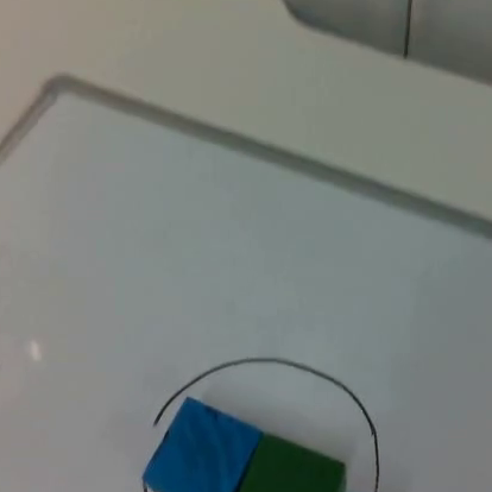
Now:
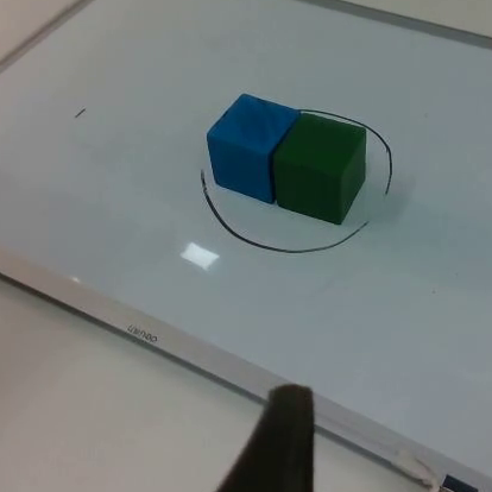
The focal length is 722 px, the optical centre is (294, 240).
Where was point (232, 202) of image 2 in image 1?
out of view
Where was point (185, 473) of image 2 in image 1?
out of view
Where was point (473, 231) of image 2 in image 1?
out of view
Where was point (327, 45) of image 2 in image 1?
[292, 243]
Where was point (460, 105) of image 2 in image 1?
[459, 347]
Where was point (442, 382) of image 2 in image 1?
out of view
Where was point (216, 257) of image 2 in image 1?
out of view
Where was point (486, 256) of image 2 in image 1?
out of view
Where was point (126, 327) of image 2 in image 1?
out of view
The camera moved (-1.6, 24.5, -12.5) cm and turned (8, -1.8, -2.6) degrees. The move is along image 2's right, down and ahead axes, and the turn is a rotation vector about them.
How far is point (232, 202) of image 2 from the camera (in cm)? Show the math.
Same point in image 1: out of view, so can't triangulate
Depth by eye ~ 51.9 cm
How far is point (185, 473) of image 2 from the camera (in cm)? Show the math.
Same point in image 1: out of view, so can't triangulate
Depth by eye ~ 39.3 cm
